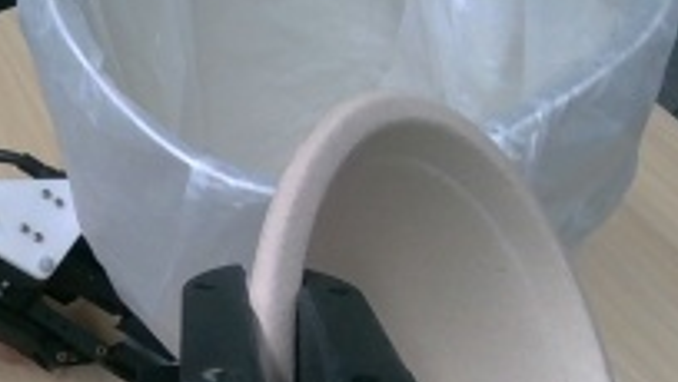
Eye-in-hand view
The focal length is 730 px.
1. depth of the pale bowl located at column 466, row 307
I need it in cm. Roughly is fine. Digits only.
20
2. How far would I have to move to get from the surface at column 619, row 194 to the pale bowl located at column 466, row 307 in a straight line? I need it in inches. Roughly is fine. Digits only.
6
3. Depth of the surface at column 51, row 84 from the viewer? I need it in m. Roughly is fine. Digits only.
0.24
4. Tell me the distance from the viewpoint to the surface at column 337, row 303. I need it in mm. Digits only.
96
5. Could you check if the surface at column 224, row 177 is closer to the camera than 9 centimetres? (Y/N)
N.
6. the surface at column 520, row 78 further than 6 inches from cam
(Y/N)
Y.
